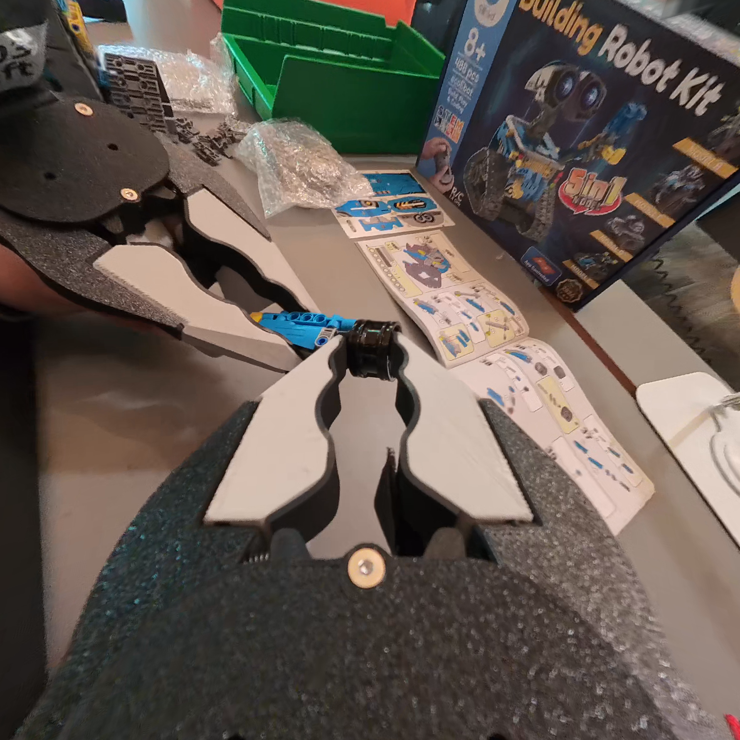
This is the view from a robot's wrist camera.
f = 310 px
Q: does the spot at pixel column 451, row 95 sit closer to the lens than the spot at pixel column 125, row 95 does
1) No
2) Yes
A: 1
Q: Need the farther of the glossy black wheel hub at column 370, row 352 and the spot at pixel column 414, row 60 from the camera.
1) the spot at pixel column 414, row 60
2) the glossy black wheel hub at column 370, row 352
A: 1
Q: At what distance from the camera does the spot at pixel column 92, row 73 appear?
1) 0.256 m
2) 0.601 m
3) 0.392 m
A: 1
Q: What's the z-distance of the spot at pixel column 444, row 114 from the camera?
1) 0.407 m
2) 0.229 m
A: 1
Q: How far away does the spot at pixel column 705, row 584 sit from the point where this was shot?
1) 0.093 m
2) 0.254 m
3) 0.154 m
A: 2
